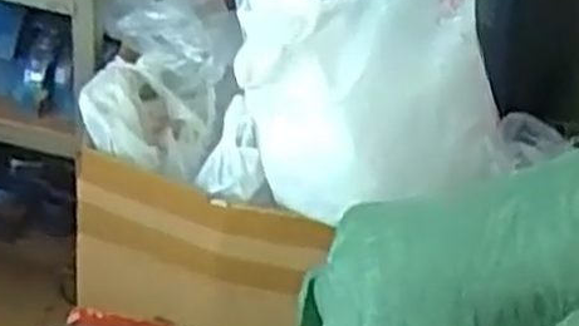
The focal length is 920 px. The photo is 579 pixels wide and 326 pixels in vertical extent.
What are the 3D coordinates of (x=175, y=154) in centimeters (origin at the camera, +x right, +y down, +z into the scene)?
(-16.1, -1.2, 132.3)

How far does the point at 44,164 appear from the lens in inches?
63.39

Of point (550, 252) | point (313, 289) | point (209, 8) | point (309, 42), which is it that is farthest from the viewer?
point (209, 8)

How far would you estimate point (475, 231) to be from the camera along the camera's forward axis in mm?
743

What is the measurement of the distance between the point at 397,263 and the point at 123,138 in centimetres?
58.1

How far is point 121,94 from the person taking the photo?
1.249 metres

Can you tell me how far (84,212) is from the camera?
1.335 metres

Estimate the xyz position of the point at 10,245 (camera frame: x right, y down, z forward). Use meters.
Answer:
(-0.482, 0.143, 1.647)

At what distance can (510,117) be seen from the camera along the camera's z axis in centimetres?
135.8

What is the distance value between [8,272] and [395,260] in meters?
1.039

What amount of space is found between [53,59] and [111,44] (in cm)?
15.1

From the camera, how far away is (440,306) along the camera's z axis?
0.754 m

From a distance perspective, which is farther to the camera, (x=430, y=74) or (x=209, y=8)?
(x=209, y=8)

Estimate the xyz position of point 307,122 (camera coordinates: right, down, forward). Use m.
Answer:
(0.022, -0.049, 1.116)

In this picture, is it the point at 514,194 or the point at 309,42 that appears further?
the point at 309,42

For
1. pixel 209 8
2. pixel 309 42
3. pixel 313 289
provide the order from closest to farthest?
pixel 313 289
pixel 309 42
pixel 209 8

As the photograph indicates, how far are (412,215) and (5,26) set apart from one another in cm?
87.3

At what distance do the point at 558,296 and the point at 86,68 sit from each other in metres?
0.988

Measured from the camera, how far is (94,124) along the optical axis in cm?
124.5

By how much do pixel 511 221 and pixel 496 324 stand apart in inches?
3.22

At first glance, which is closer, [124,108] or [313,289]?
[313,289]

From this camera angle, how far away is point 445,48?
1.128 m

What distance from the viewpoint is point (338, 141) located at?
3.709 ft
